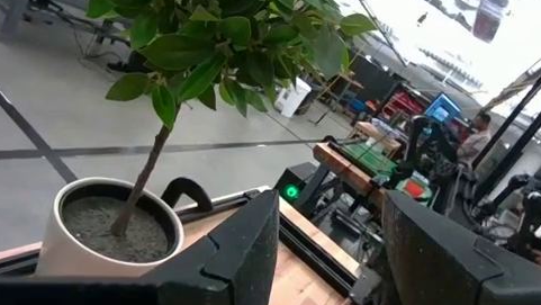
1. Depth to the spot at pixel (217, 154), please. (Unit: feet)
11.5
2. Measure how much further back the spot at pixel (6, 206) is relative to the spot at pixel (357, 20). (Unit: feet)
5.0
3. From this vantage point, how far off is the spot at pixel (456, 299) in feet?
0.2
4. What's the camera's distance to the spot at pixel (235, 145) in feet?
12.9
